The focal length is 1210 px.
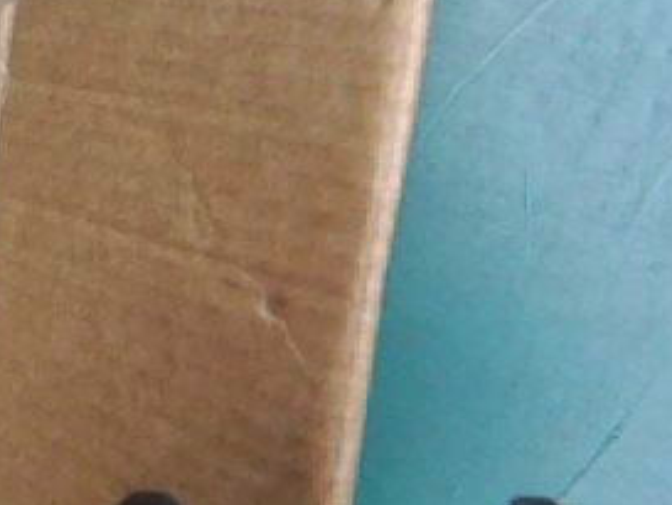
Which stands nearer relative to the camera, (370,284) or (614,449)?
(370,284)

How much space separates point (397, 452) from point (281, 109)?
11.9 centimetres

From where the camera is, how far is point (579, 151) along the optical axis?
0.854 feet

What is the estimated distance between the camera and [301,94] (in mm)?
162

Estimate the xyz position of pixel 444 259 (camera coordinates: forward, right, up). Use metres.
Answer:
(0.262, 0.023, -0.002)

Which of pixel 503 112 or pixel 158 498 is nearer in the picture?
pixel 158 498

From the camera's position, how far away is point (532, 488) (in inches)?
10.35

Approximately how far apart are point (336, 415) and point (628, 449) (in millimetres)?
130

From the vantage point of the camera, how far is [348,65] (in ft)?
0.513

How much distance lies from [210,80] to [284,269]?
0.115ft

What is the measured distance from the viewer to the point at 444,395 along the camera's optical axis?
0.263 meters

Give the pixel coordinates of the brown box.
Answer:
(208, 149)

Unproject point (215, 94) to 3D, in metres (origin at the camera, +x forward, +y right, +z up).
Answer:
(0.176, -0.018, 0.023)

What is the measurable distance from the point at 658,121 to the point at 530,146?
27mm

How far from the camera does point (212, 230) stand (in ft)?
0.563

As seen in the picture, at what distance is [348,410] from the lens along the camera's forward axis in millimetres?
150

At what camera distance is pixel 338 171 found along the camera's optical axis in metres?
0.155
